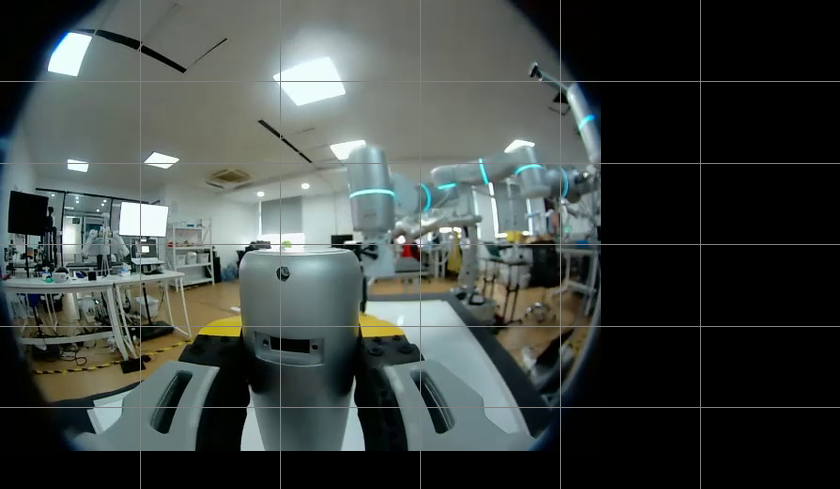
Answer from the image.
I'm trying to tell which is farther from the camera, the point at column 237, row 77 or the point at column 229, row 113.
the point at column 229, row 113
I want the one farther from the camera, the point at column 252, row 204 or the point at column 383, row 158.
the point at column 252, row 204
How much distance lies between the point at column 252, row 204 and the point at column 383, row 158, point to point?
approx. 6.10 metres
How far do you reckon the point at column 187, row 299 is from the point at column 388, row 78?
approx. 4.51 metres
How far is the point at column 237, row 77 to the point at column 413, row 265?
approx. 2.60 metres
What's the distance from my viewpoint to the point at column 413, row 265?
approx. 1.74 metres
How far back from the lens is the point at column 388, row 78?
approx. 1.49 metres
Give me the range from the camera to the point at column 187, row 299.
approx. 3.11 metres
